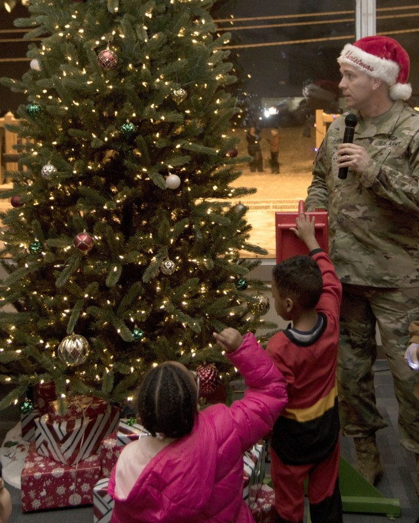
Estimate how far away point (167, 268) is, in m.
2.68
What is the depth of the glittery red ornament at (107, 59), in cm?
260.0
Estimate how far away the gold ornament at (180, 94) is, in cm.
271.9
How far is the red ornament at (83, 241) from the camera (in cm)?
261.7
